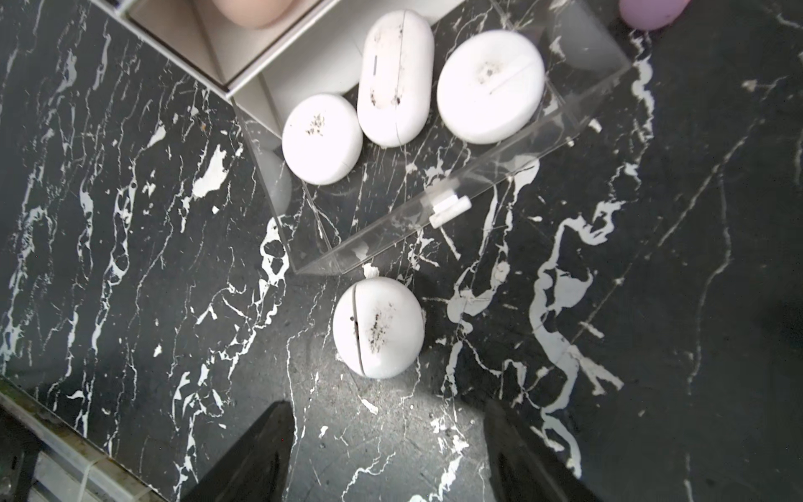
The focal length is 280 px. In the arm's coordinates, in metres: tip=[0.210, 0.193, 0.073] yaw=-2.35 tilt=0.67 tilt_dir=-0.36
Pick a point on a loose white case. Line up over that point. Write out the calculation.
Loose white case: pixel (377, 332)
Going straight down, the gripper lands at: (425, 369)
Error right in the picture ≈ -0.020 m
Error up in the picture ≈ 0.020 m
Picture right, in the arm's axes = (cos(yaw), sin(yaw)) = (cos(-2.35), sin(-2.35)) = (-0.703, -0.711)
Picture up, in the arm's axes = (-sin(yaw), cos(yaw)) = (0.711, -0.703)
Move = error right · picture right + error up · picture up = -0.020 · (-0.703, -0.711) + 0.020 · (0.711, -0.703) = (0.028, 0.000) m
New position = tip + move = (0.210, 0.193) + (0.028, 0.000) = (0.238, 0.193) m
Distance to move = √(0.028² + 0.000²) = 0.028 m
Lined up to begin with (within 0.02 m)? 0.028 ≥ 0.02, so no
